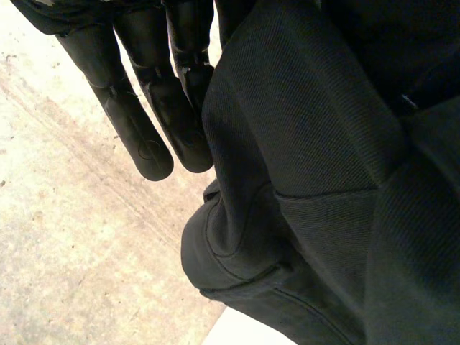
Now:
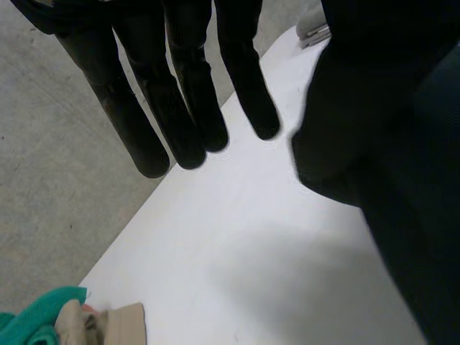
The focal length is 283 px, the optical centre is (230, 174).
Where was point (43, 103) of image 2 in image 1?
[116, 207]
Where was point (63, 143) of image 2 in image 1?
[132, 250]
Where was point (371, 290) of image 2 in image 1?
out of view
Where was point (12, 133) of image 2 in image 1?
[83, 241]
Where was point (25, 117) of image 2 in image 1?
[97, 223]
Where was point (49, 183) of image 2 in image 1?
[113, 298]
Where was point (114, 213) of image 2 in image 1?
[182, 335]
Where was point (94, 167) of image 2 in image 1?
[162, 276]
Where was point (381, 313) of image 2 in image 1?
out of view
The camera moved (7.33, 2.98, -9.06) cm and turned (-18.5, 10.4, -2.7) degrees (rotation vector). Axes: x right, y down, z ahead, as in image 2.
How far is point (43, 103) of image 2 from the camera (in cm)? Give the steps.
In image 1: (116, 207)
Lens distortion: small
With the camera's turn undone = (116, 207) rotated by (18.5, -10.4, 2.7) degrees = (48, 106)
Parallax in x = 48 - 43 = 5 px, too small to triangulate
Depth: about 60.6 cm
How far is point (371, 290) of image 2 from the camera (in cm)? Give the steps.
In image 1: out of view, so can't triangulate
Depth: about 20.5 cm
